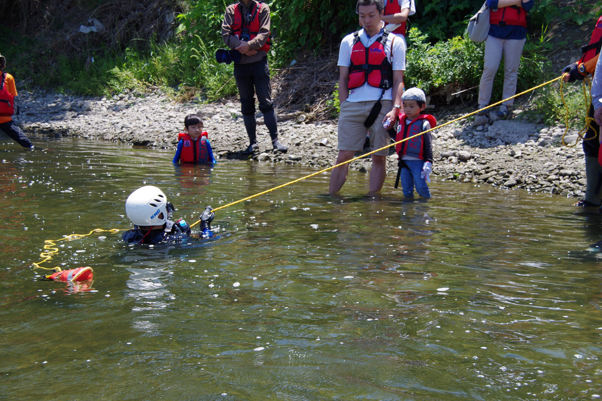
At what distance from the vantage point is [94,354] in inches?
116

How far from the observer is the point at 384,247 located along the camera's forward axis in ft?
16.4

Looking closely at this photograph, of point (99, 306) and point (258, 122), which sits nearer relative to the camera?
point (99, 306)

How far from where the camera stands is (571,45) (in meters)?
10.7

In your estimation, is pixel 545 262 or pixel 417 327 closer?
pixel 417 327

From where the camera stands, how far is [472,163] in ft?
29.7

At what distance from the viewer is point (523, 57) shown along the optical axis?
33.1 ft

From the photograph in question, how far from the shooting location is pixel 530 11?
10.9 metres

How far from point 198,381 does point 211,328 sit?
64 cm

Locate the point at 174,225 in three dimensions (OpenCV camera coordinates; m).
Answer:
(-1.28, 0.25, 5.46)

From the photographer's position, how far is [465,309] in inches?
138

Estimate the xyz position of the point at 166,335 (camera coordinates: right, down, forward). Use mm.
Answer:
(-792, 794, 3174)

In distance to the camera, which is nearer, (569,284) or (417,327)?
(417,327)

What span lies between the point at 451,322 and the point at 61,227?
4.28m

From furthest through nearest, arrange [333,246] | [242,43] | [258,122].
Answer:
[258,122]
[242,43]
[333,246]

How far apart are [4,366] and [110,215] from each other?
3.68 metres

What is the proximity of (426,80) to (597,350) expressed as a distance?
863 centimetres

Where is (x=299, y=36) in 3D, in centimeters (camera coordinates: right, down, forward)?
(-4, -465, 1534)

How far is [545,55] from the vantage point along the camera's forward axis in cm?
1073

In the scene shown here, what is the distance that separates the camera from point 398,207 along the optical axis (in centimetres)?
670

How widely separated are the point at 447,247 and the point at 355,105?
99.3 inches

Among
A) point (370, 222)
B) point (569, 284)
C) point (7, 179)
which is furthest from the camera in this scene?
point (7, 179)

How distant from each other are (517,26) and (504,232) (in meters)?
5.30
